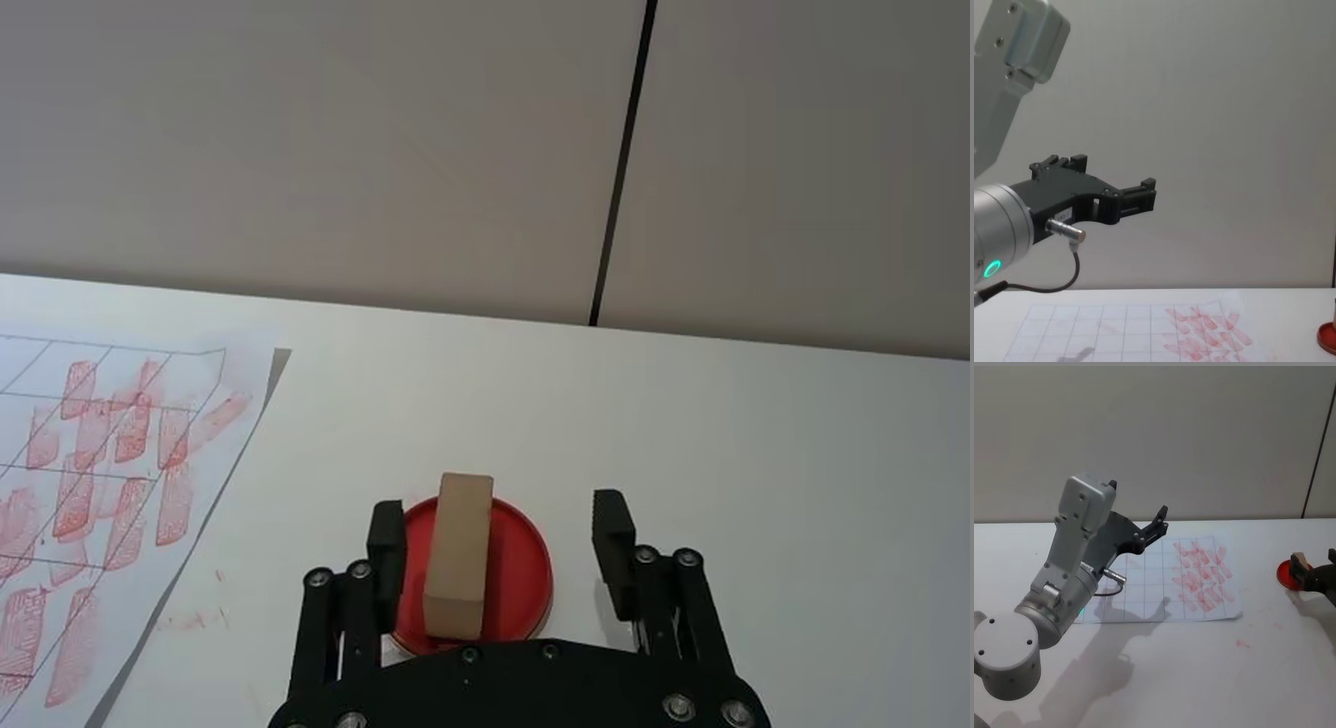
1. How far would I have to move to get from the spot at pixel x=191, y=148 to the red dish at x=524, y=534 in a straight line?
24.2 cm.
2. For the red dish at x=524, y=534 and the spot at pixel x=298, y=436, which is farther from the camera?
The spot at pixel x=298, y=436.
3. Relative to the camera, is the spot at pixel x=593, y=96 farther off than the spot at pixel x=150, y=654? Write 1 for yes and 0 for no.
1
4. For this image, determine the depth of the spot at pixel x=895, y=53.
22.5 cm.
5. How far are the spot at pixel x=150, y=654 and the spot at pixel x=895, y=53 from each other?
35.1 cm.
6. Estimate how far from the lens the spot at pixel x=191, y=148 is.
29.1 cm.
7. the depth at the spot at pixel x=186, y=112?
27.8 cm.
